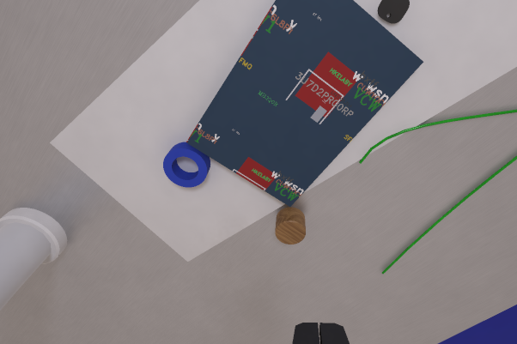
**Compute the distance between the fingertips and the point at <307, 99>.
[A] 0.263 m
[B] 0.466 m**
A

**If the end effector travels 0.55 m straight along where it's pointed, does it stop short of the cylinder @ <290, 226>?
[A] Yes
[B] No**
B

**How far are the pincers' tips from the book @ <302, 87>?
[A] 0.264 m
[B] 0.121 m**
A

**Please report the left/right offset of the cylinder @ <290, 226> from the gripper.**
Left by 0.004 m.

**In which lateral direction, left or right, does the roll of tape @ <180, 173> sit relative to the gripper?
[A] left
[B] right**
A

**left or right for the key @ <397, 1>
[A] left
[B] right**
B

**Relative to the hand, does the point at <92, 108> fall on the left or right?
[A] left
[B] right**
A

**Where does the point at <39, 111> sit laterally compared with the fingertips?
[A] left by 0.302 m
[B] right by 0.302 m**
A

